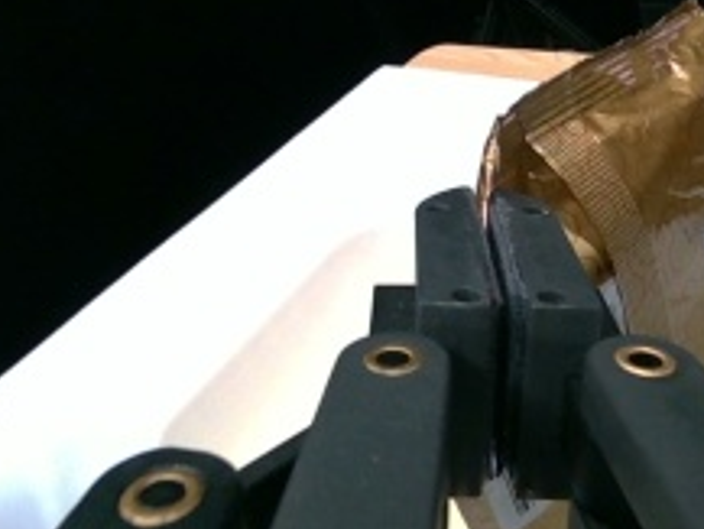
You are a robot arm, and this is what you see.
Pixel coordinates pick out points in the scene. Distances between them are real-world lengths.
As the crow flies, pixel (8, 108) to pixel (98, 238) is 261 mm.
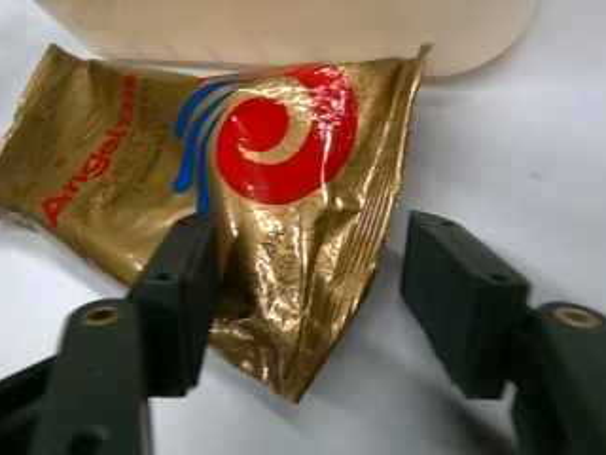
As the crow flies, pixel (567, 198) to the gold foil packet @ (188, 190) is 98 mm.
